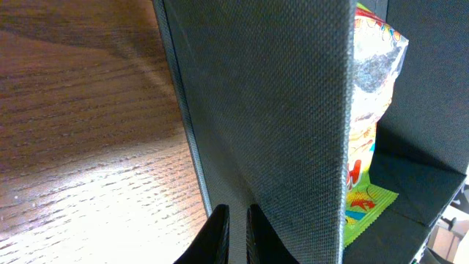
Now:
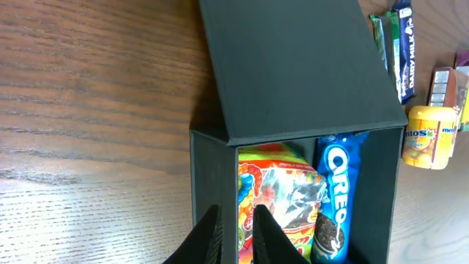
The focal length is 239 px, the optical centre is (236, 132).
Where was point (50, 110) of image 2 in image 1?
out of view
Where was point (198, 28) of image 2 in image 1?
out of view
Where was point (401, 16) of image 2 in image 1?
out of view
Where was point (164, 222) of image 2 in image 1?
[136, 162]
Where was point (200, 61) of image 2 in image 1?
out of view
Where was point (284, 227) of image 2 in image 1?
[344, 131]
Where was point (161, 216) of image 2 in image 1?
[126, 151]
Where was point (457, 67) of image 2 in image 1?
out of view
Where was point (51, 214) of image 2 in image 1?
out of view
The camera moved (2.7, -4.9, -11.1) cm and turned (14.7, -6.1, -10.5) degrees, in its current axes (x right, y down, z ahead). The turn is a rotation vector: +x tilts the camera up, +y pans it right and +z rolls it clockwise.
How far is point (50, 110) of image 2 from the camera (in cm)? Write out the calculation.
In image 1: out of view, so can't triangulate
Depth by eye ≈ 16.5 cm
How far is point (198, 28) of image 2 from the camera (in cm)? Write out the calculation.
In image 1: out of view, so can't triangulate
Depth by eye ≈ 20.6 cm
